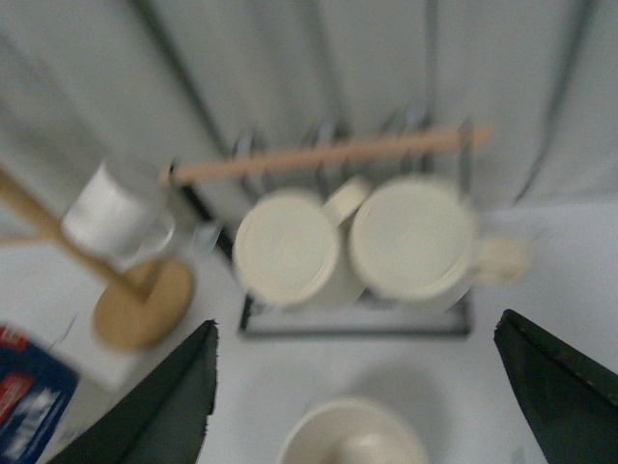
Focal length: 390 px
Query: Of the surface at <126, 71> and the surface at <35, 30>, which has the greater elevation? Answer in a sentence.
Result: It's the surface at <35, 30>.
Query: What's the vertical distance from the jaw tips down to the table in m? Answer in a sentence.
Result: The tips are 0.239m up.
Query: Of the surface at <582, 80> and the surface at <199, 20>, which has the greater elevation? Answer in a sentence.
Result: It's the surface at <199, 20>.
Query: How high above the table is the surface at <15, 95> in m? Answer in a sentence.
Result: Its height is 0.216m.
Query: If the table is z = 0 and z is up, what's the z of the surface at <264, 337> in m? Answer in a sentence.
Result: It's 0.000m up.
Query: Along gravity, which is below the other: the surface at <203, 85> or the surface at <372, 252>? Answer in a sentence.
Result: It's the surface at <372, 252>.
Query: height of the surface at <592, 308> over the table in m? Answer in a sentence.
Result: Its height is 0.000m.
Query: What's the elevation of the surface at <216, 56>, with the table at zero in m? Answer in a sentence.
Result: Its height is 0.212m.
